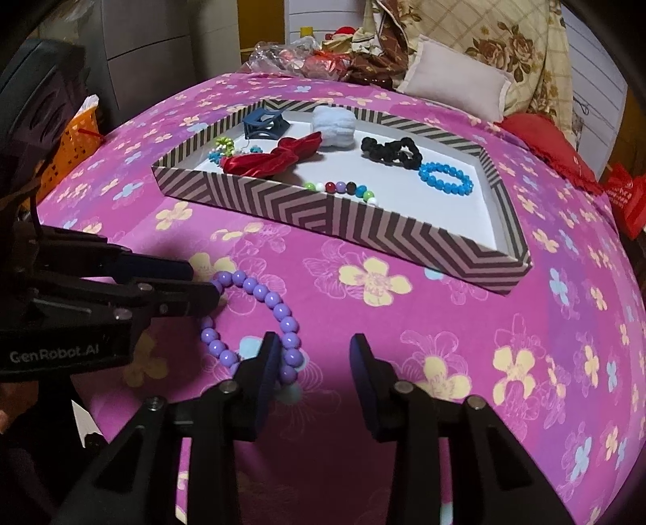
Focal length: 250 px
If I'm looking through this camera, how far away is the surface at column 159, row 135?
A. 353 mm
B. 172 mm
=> A. 353 mm
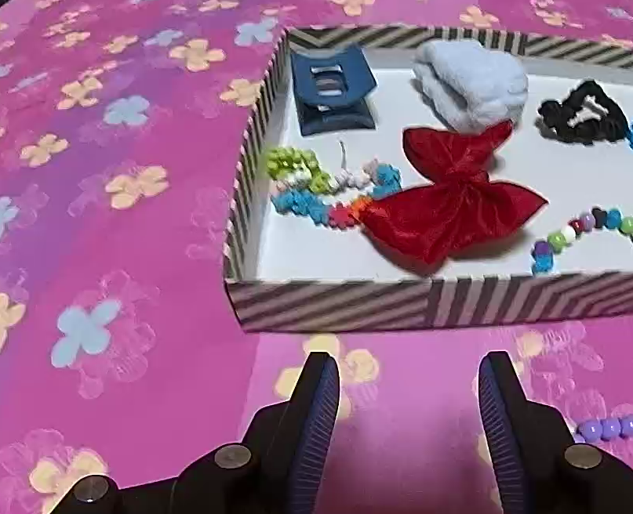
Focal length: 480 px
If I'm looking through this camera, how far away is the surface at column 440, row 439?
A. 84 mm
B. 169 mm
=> B. 169 mm
